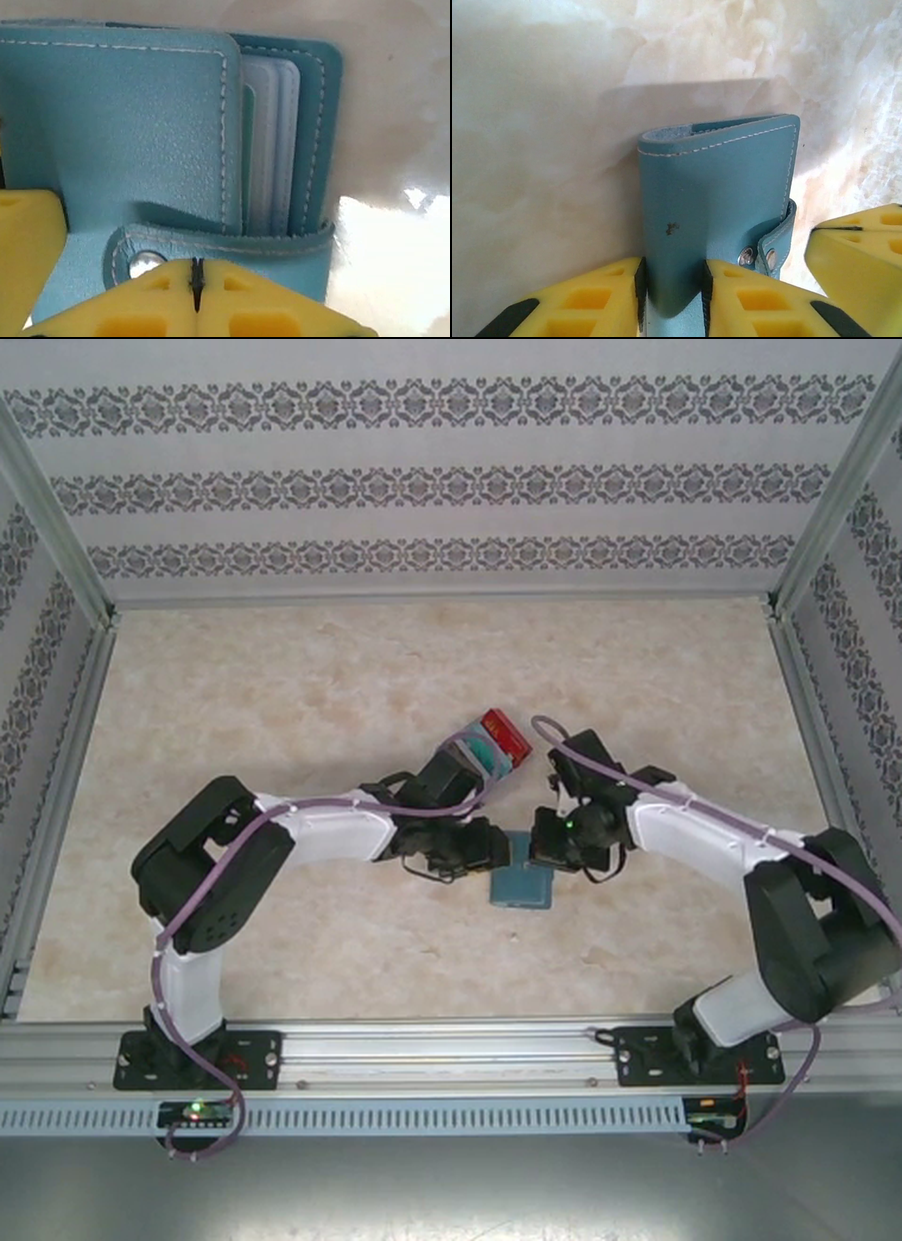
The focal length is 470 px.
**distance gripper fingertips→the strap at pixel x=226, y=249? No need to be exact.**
The fingertips are 1 cm from the strap at pixel x=226, y=249.

